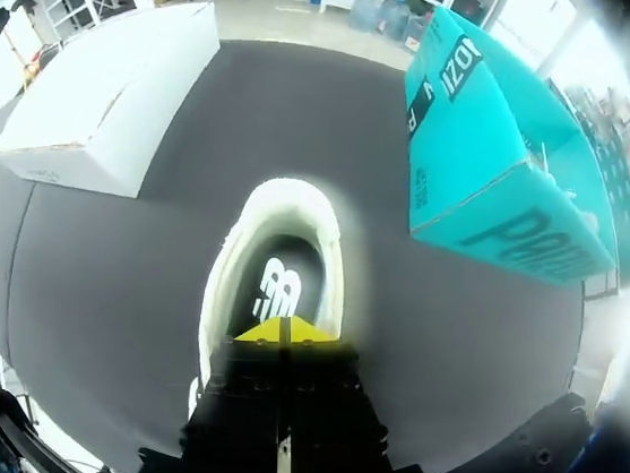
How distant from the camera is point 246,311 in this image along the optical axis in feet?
0.494

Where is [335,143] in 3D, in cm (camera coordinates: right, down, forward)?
(2.5, -10.5, 25.5)

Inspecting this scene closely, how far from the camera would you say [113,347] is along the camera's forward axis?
16.2 cm

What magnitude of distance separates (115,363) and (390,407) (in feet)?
0.946

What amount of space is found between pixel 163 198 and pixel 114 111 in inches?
4.21

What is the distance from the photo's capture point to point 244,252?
13.4cm

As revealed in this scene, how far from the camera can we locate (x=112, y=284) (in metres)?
0.179

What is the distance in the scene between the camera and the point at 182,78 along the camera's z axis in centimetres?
22.1

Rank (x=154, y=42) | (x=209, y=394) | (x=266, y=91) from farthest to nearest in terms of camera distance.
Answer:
(x=266, y=91) → (x=154, y=42) → (x=209, y=394)

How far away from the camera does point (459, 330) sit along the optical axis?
220mm

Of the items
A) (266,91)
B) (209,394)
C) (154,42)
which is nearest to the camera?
(209,394)

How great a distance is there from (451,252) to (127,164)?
0.361 metres

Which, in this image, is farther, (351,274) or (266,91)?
(266,91)

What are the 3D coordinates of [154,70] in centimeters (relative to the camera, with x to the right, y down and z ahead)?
(-16.1, -17.3, 16.0)

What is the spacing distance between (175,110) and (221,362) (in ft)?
0.974

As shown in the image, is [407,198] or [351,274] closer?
[351,274]

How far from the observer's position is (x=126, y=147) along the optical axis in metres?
0.165

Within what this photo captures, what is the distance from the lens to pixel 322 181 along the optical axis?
0.240 meters

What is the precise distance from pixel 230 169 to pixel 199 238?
0.078 meters

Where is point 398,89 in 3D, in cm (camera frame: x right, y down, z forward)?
(13.6, -22.2, 30.3)

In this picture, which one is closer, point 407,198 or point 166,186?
point 166,186

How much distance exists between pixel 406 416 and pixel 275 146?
0.328 meters

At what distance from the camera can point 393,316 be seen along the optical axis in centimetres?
21.5
